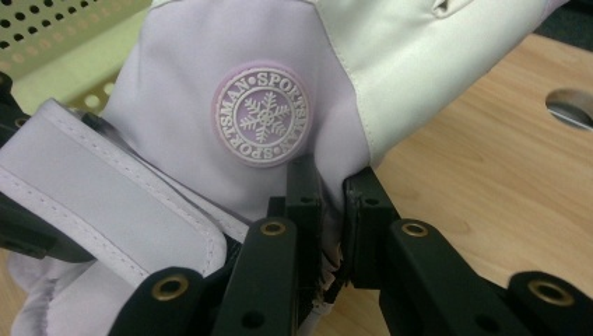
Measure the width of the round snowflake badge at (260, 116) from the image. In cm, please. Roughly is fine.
Roughly 3 cm.
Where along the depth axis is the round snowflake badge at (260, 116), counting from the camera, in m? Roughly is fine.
The camera is 0.10 m from the round snowflake badge at (260, 116).
